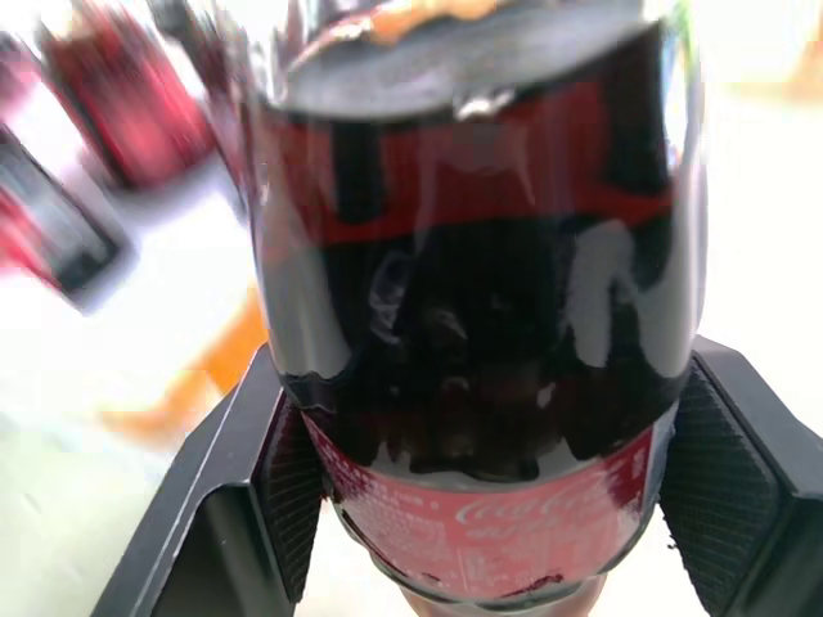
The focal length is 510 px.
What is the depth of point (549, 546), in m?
0.061
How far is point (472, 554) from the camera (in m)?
0.060
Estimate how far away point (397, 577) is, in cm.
6.9
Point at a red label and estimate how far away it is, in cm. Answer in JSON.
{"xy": [467, 545], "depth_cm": 6.0}
